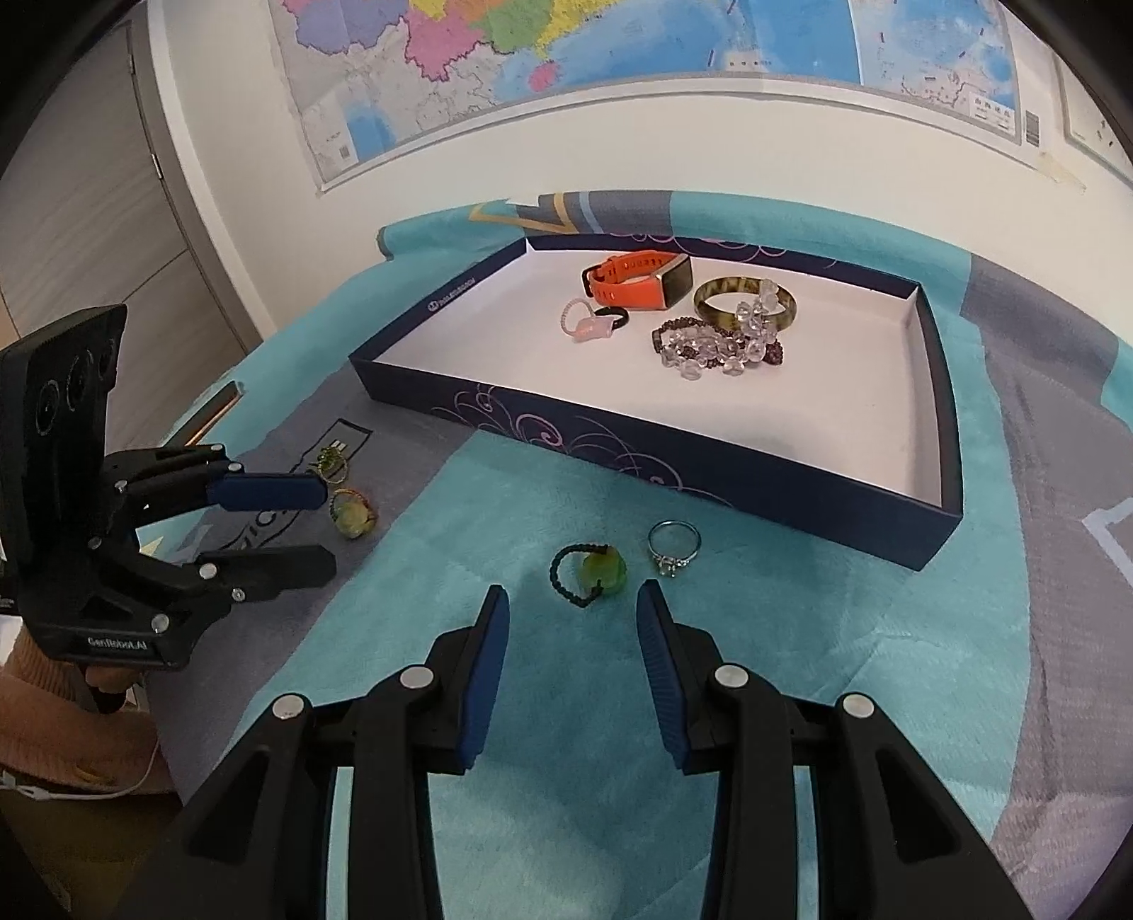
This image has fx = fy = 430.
The jewelry tray — depth in mm? A rough figure will do.
roughly 152 mm
How wide does the hand have to open to take the small green pendant at pixel (603,570) in mm? A rough figure will do.
roughly 15 mm
How long would a straight line from the small green pendant at pixel (603,570) to the jewelry tray at pixel (840,442) be in mm? A rough figure will do.
roughly 111 mm
Tell me how far into the scene the small green pendant at pixel (603,570) sits, measured from the camera. I need it in mm. A rough figure will do.
roughly 133 mm
